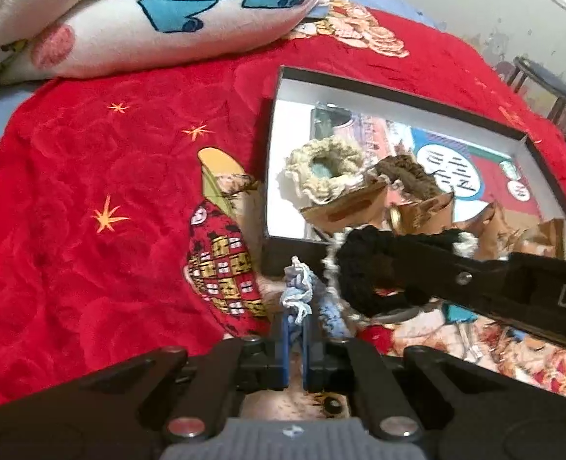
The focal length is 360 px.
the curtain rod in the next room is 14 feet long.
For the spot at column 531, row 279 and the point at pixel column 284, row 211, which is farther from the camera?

the point at pixel column 284, row 211

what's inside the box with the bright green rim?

the rim is dark, not green; it holds scrunchies and brown wrapped things.

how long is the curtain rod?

14 feet

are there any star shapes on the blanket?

yes, there are a few yellowish stars on it.

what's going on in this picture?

a dark gripper is holding something thin and pale over a red patterned blanket, next to a white box with a dark rim that has scrunchies and brown wrapped things in it.

